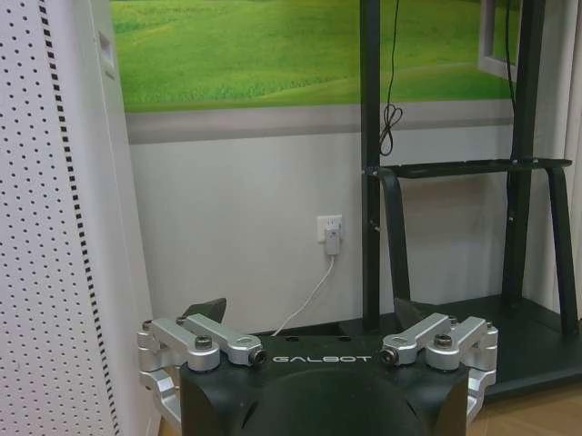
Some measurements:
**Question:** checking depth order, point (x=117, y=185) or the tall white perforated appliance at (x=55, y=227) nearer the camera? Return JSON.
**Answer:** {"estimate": "tall white perforated appliance at (x=55, y=227)"}

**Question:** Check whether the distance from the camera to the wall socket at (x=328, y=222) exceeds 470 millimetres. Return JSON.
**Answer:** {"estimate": true}

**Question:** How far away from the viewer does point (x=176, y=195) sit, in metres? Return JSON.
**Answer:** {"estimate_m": 1.050}

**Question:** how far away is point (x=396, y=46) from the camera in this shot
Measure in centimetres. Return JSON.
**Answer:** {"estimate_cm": 108.4}

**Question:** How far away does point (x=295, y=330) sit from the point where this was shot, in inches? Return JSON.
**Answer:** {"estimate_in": 46.4}

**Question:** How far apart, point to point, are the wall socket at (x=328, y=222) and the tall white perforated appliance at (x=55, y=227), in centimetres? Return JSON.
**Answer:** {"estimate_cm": 78.1}

